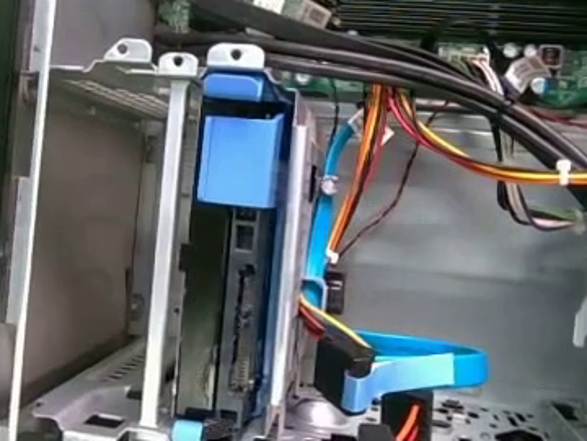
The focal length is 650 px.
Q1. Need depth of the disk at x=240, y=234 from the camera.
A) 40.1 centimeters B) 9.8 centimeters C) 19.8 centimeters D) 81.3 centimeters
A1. C)

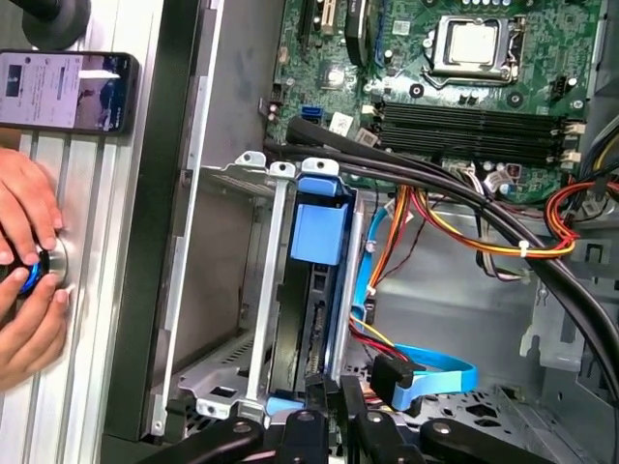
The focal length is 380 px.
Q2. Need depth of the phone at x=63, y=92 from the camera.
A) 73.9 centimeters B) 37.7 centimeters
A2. B)

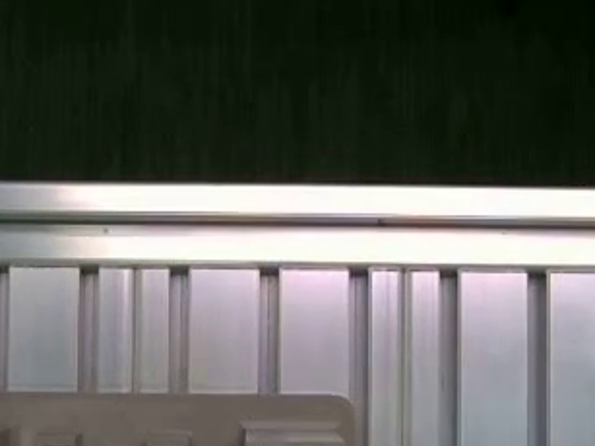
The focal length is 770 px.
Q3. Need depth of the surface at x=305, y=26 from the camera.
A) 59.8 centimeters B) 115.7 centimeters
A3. B)

